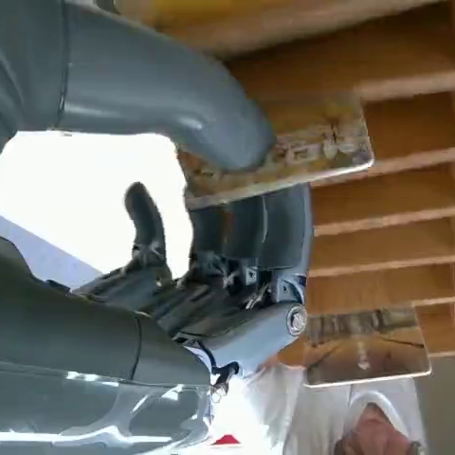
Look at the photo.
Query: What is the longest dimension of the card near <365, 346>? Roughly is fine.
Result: 5 cm
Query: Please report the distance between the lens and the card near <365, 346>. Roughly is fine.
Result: 19 cm
